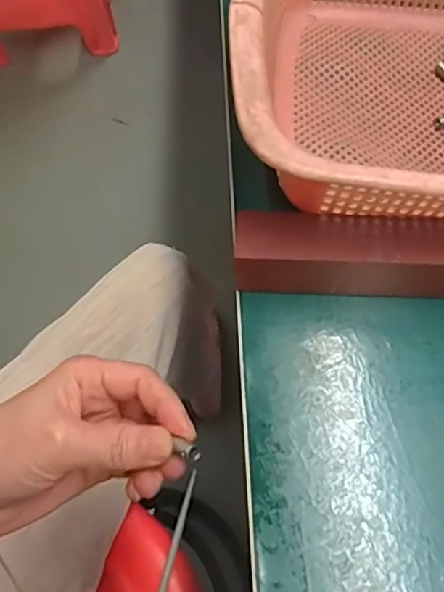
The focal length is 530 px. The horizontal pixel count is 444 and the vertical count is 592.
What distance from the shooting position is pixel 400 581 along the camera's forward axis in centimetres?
22.1

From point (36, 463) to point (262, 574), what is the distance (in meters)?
0.105

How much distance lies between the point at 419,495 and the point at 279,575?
0.212 feet

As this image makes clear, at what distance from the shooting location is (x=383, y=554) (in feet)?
0.739

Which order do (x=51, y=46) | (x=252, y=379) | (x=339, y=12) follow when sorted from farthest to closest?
(x=51, y=46)
(x=339, y=12)
(x=252, y=379)

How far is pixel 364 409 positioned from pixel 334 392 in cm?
1.5

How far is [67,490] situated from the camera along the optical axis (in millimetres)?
293

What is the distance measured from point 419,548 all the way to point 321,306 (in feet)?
0.358

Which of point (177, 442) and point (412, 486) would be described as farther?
point (177, 442)

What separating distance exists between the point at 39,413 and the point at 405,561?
0.167 metres

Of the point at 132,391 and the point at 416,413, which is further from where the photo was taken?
the point at 132,391

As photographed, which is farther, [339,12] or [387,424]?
[339,12]

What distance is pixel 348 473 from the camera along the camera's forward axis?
237 mm

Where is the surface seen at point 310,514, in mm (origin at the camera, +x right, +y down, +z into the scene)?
(38, 88, 234)

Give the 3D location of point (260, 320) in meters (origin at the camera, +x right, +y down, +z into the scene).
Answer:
(0.020, 0.011, 0.271)

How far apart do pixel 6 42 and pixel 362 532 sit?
5.133 ft

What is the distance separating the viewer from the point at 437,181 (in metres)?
0.199

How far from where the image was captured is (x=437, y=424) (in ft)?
0.802

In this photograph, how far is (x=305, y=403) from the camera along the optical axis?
0.252 metres

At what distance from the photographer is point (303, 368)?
25.9cm

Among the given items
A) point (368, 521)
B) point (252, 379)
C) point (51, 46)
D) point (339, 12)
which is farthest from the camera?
point (51, 46)

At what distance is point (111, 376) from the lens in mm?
282

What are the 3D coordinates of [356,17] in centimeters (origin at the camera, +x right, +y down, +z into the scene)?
(9.3, -19.2, 33.7)
